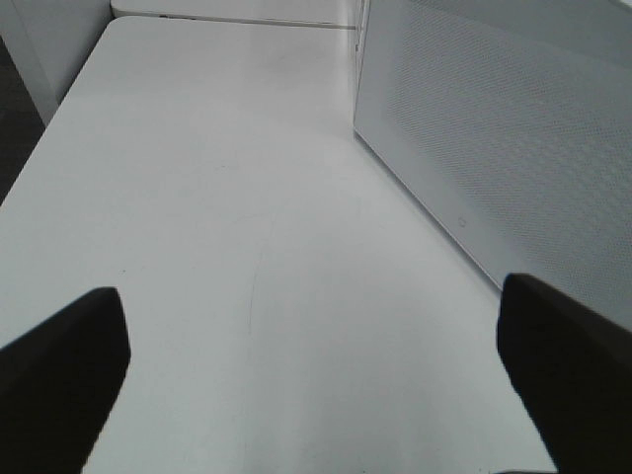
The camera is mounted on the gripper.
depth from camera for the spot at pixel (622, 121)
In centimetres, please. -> 26.9 cm
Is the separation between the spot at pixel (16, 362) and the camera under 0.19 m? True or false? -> true
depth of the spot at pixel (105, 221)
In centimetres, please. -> 45.9 cm
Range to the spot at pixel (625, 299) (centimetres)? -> 30.6 cm
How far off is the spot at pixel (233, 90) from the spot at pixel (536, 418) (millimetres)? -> 552 mm
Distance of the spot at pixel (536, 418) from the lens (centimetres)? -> 10.8 cm
